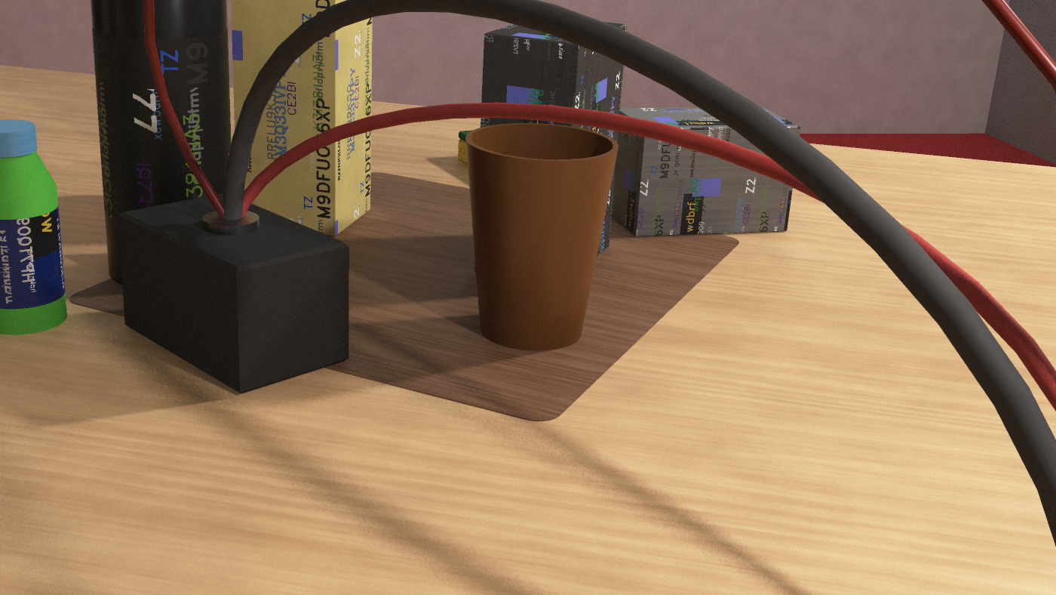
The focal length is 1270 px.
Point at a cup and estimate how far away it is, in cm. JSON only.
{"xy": [536, 228], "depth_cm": 67.0}
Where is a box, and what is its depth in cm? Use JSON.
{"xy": [693, 182], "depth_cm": 90.2}
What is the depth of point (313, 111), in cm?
84.2
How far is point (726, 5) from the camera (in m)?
4.097
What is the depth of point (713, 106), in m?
0.397
